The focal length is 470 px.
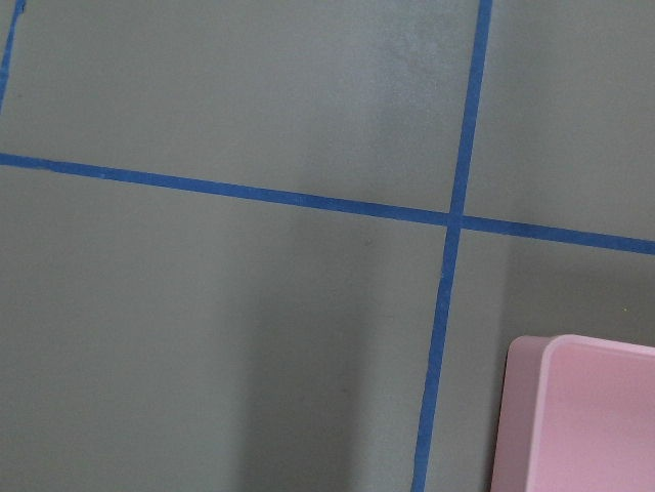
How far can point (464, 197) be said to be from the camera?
359mm

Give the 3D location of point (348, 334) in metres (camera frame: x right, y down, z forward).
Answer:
(0.015, 0.068, 0.359)

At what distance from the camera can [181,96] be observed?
39.3cm

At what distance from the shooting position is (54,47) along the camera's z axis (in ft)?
1.35

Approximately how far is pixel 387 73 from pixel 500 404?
26.5 centimetres

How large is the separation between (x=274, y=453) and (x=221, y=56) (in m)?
0.32

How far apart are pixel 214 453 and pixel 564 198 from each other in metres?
0.33

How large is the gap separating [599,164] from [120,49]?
397 mm

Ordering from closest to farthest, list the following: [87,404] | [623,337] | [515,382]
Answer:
[515,382] → [623,337] → [87,404]

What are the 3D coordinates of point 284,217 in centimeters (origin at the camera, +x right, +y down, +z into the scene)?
(-3.5, -2.1, 37.3)

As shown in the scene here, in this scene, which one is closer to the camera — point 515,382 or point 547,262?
point 515,382

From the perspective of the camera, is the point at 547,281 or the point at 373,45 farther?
the point at 373,45

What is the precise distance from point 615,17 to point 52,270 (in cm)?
48.9

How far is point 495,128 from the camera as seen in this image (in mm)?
361

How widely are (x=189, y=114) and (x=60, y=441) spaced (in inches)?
11.13

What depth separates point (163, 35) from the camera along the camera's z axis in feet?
1.31

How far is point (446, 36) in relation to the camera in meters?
0.37

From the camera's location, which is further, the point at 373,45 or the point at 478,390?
the point at 373,45

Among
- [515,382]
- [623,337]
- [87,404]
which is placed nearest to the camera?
[515,382]

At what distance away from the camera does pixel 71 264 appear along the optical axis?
390mm

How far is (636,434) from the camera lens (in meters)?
0.33

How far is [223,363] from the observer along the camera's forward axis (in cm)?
36.7

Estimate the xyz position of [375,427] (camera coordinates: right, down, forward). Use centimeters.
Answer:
(3.4, 13.6, 35.0)
